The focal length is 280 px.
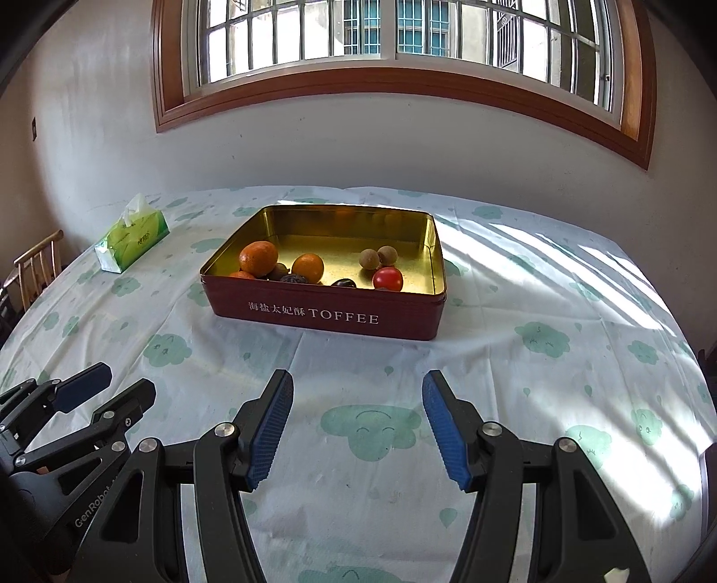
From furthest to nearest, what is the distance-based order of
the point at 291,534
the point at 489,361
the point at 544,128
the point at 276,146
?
1. the point at 276,146
2. the point at 544,128
3. the point at 489,361
4. the point at 291,534

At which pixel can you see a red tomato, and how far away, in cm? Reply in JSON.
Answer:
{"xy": [388, 278], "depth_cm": 27.2}

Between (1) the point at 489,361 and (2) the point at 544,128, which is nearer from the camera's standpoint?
(1) the point at 489,361

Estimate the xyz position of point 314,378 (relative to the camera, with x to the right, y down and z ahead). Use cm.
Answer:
(-3.4, 5.9, 21.3)

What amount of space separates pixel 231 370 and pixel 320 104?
641mm

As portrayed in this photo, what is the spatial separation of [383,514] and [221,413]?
0.458 ft

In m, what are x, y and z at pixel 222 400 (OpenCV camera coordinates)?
(-0.108, 0.077, 0.193)

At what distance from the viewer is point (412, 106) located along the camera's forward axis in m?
0.510

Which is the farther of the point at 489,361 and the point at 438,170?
the point at 438,170

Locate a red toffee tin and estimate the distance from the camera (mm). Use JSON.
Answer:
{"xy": [322, 316], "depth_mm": 240}

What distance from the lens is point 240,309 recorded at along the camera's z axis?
25.2 cm

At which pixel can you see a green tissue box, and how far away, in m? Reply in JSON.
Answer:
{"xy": [132, 242], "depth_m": 0.345}

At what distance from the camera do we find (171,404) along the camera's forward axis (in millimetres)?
184

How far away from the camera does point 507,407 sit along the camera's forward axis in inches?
7.30

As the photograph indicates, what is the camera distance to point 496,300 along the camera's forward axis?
0.928 feet

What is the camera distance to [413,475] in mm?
153

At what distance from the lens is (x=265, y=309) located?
0.246 meters

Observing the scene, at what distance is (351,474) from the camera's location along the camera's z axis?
155 millimetres

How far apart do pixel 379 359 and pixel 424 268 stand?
14.7 centimetres

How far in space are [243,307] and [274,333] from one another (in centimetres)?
4.1
